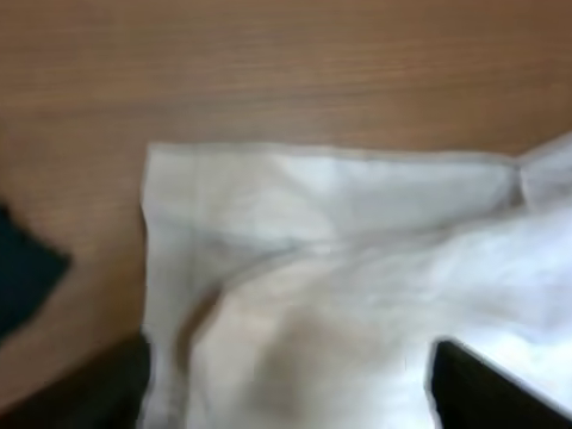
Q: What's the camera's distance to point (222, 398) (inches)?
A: approx. 8.3 in
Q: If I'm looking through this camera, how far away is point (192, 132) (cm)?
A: approx. 23.9 cm
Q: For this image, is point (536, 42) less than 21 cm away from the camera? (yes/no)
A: no
